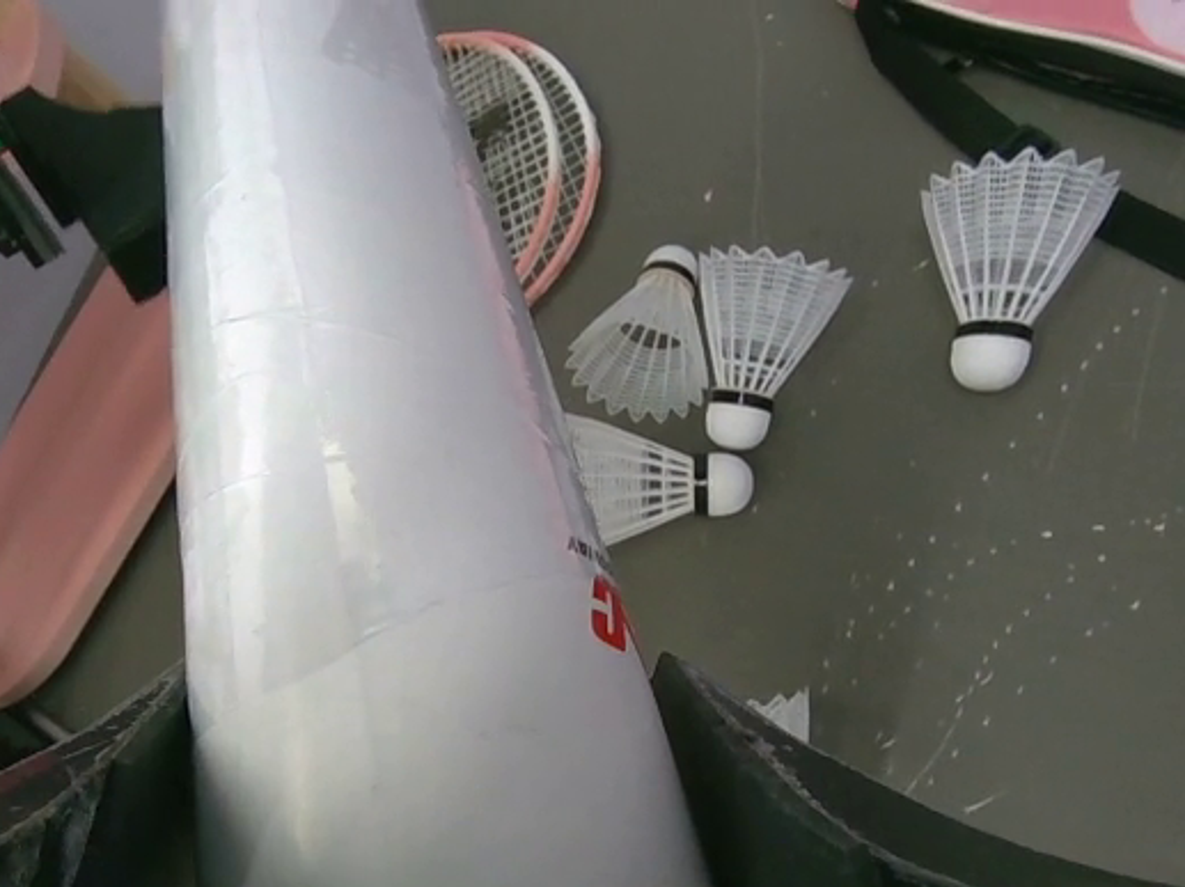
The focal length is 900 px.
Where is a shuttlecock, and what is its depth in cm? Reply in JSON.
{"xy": [1011, 223], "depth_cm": 32.0}
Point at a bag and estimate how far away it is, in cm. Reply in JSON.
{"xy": [1128, 56], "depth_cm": 34.3}
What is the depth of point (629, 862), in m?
0.098
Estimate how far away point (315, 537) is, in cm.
11.3
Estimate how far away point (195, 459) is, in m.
0.131
